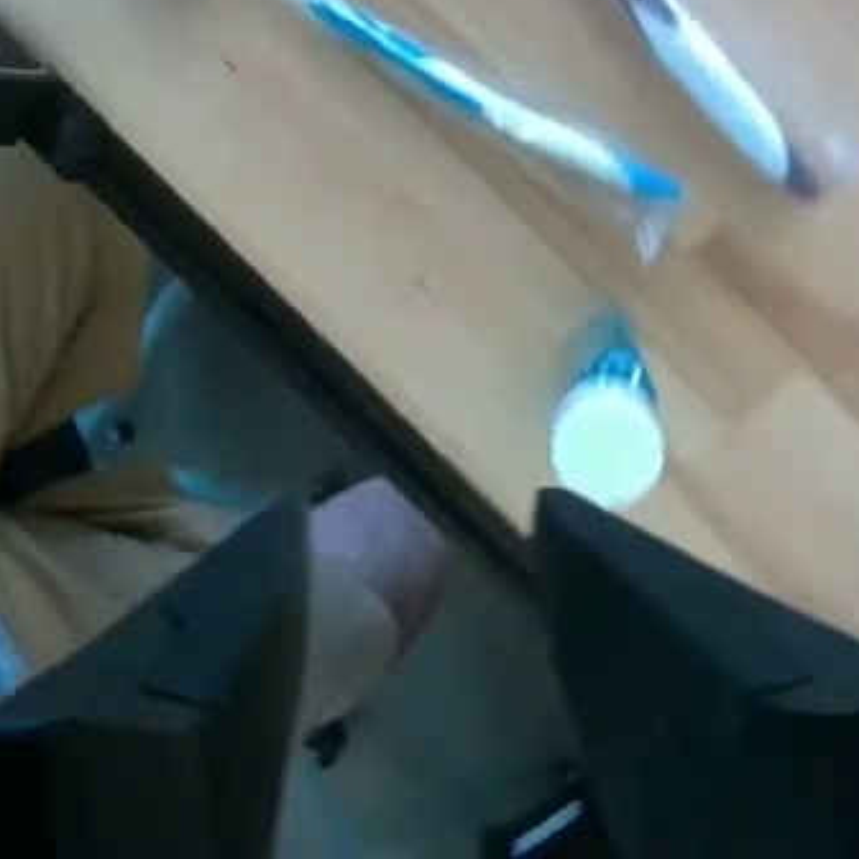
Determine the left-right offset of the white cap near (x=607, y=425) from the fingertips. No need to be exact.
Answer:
0.05m right
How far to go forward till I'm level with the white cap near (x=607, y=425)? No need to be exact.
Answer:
0.08m
